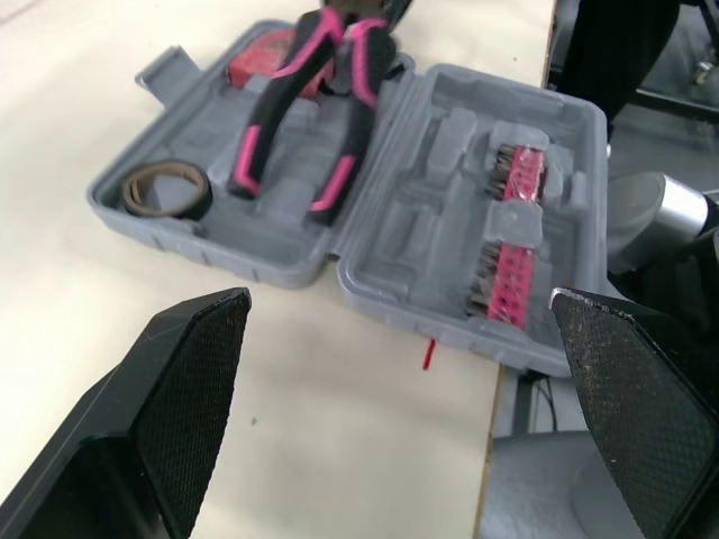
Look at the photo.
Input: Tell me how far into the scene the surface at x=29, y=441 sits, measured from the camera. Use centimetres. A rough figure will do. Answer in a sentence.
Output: Relative to the camera, the surface at x=29, y=441 sits at a depth of 16 centimetres.
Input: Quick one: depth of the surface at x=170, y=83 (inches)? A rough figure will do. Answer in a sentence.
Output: The range from the camera to the surface at x=170, y=83 is 10 inches.
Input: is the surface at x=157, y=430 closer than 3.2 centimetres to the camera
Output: No.
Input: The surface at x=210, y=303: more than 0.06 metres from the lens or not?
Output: Yes.
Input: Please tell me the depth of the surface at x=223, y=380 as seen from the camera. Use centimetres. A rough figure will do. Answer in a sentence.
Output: Relative to the camera, the surface at x=223, y=380 sits at a depth of 8 centimetres.
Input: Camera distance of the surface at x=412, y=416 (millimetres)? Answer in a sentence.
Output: The surface at x=412, y=416 is at a depth of 181 millimetres.
